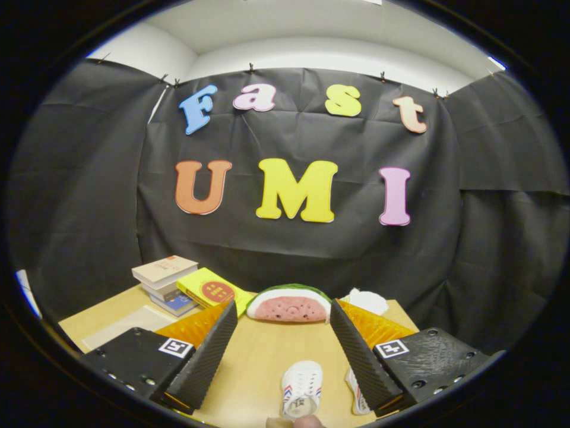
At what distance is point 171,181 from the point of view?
0.918 meters

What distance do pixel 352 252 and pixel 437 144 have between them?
835 mm

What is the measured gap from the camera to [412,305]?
30.22 inches

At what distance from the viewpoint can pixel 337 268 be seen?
0.834m

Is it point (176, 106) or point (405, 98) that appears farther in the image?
point (176, 106)

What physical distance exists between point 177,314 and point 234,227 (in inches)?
20.78

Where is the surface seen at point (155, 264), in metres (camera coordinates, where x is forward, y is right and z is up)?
(0.662, -0.566, -0.244)

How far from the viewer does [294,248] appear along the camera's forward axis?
856 millimetres

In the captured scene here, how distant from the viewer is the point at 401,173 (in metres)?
0.775

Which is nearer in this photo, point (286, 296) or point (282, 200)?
point (286, 296)

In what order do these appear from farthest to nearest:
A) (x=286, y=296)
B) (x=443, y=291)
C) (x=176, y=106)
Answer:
(x=176, y=106), (x=443, y=291), (x=286, y=296)

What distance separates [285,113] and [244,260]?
0.852m

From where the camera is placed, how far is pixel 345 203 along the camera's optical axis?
0.827 meters

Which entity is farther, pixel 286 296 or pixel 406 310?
pixel 406 310

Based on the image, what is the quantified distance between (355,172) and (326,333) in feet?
2.498

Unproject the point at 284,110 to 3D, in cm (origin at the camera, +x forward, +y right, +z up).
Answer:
(83.5, -0.9, 59.7)

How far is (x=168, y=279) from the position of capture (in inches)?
22.84

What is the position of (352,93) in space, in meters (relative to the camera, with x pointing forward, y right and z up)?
(0.779, 0.353, 0.750)

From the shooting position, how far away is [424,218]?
2.492 ft

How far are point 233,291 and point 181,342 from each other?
25.94 inches

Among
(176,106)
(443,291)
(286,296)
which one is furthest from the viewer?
(176,106)

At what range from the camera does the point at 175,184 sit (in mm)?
924

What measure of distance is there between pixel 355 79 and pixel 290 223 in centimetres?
101.0
